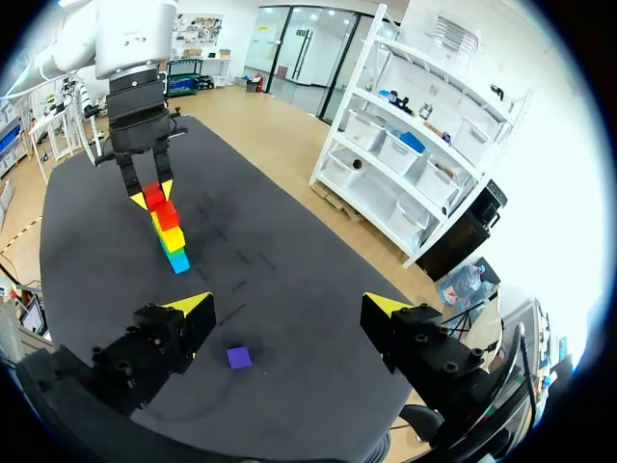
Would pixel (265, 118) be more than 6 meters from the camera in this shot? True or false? False
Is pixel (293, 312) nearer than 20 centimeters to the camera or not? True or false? False
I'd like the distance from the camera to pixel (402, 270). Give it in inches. About 58.4 inches from the camera.
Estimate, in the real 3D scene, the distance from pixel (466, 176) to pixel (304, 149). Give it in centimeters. Approximately 176.0 centimeters.
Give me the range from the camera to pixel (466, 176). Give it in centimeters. 120.7 centimeters from the camera.
